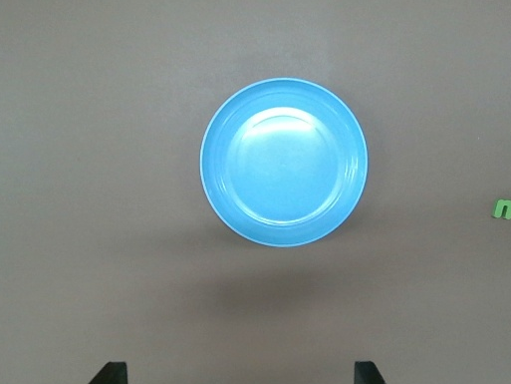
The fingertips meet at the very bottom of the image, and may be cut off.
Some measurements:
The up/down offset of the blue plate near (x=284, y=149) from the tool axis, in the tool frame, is 0.126 metres up.
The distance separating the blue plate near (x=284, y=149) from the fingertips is 0.344 metres.
